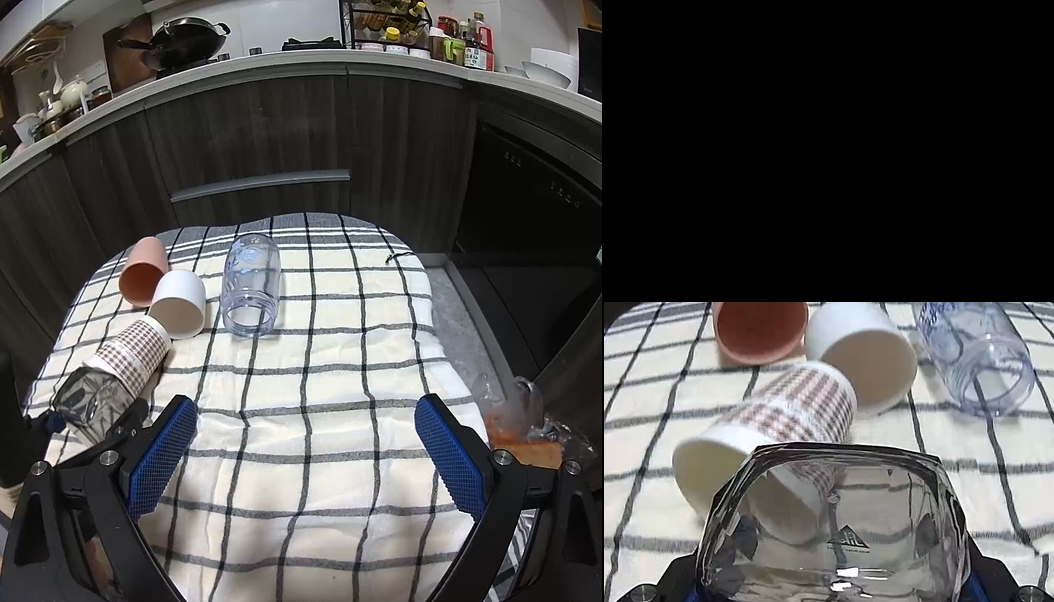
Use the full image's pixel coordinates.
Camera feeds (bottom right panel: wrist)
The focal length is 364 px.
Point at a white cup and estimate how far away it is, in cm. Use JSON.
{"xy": [865, 352], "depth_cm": 21.0}
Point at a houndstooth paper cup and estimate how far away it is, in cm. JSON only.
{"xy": [776, 414], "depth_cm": 15.7}
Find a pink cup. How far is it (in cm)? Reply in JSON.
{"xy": [759, 313], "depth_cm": 28.1}
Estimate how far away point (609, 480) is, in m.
0.200
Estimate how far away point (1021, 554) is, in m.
0.171
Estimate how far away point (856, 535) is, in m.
0.080
